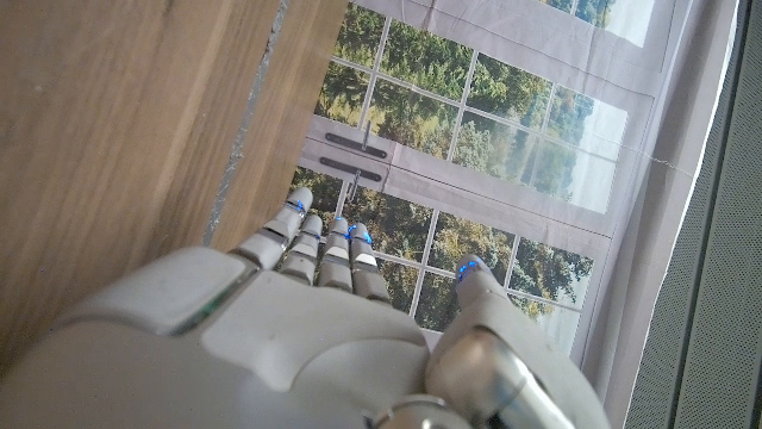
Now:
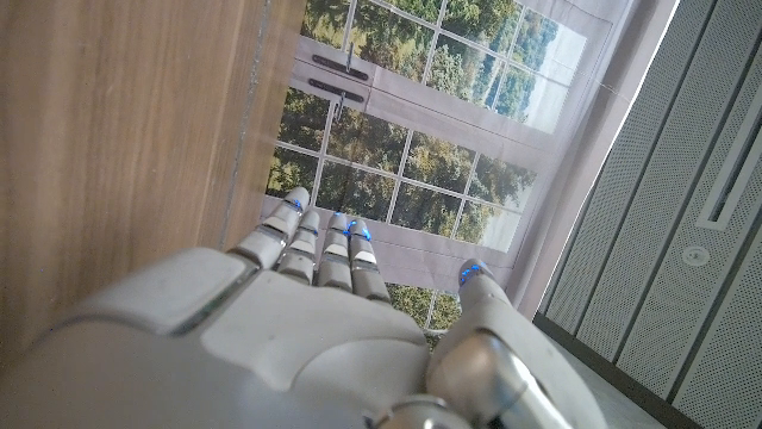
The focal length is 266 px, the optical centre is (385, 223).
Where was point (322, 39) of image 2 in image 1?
[337, 118]
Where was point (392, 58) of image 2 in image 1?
[413, 136]
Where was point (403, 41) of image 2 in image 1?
[425, 118]
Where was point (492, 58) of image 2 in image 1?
[524, 134]
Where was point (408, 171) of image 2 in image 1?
[434, 258]
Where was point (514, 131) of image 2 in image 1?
[559, 211]
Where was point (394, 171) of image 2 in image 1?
[417, 258]
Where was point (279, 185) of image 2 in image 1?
hidden
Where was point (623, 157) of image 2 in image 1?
hidden
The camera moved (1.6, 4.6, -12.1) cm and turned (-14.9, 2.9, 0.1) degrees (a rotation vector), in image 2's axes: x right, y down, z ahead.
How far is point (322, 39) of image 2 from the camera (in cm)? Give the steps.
Same point in image 1: (337, 118)
Lens distortion: small, but non-square pixels can throw off triangulation
Estimated depth ≈ 58.1 cm
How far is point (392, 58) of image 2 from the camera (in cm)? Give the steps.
Same point in image 1: (413, 136)
Lens distortion: small, but non-square pixels can throw off triangulation
Estimated depth ≈ 61.9 cm
